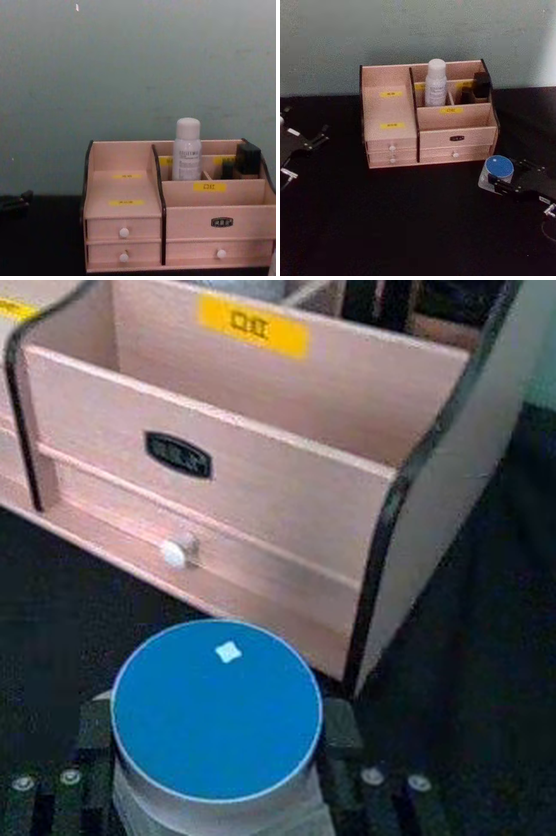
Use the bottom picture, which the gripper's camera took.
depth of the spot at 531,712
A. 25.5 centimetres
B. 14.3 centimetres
A
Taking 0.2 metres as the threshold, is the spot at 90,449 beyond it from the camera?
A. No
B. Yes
B
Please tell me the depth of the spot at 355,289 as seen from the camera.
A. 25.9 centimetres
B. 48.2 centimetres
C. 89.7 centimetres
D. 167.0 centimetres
A
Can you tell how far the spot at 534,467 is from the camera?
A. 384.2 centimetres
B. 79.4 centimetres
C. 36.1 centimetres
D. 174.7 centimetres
C
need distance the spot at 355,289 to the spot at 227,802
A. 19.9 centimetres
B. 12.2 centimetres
A
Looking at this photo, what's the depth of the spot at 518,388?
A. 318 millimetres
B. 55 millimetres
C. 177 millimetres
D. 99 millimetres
A
